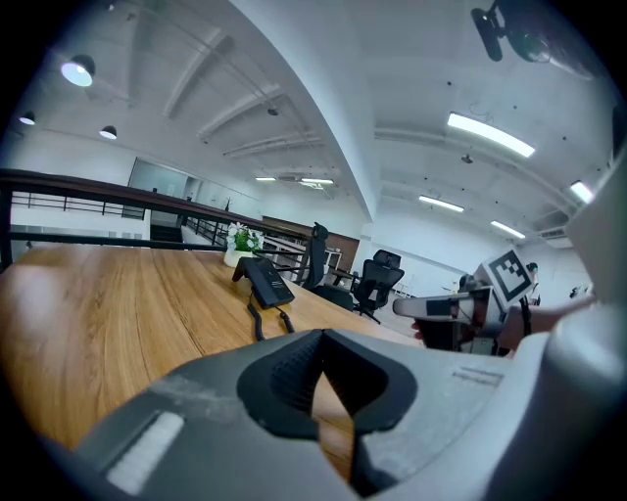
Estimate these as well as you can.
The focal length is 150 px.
Is the point at column 231, row 221 nearer to the camera than the phone seen at column 265, row 283, or the other way round? -> phone seen at column 265, row 283
Is the point at column 388, row 231 nearer to the camera than the point at column 312, row 208, or the other way round? -> point at column 388, row 231
Is the point at column 339, row 139 nearer to the camera than the point at column 223, row 176, or the other way round? -> point at column 339, row 139
Is the point at column 386, row 322 nearer to the camera than the point at column 311, row 252, or the other way round? -> point at column 311, row 252
